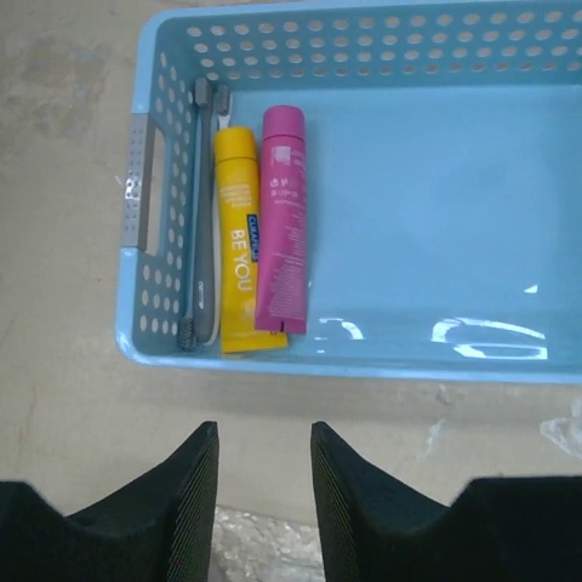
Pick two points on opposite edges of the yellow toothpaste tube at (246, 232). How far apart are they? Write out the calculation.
Real size ≈ 14.8 cm
Edges: (239, 127), (254, 349)
Size in pixels = √((254 − 239)² + (349 − 127)²) = 223 px
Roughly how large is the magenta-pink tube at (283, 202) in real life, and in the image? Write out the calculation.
Real size ≈ 14.8 cm
Edges: (280, 331), (286, 105)
Size in pixels = √((286 − 280)² + (331 − 105)²) = 226 px
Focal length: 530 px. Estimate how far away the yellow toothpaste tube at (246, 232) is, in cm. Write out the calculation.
Depth = focal length × real size / size in pixels = 530 × 14.8 / 223 = 35.2 cm
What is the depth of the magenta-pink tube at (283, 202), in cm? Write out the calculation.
Depth = focal length × real size / size in pixels = 530 × 14.8 / 226 = 34.7 cm
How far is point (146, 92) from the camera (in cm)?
30.4
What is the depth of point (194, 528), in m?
0.084
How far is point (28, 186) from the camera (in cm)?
40.3
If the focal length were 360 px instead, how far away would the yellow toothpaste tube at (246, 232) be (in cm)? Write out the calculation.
Depth = focal length × real size / size in pixels = 360 × 14.8 / 223 = 23.9 cm
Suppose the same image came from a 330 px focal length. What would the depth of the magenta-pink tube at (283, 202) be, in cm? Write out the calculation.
Depth = focal length × real size / size in pixels = 330 × 14.8 / 226 = 21.6 cm
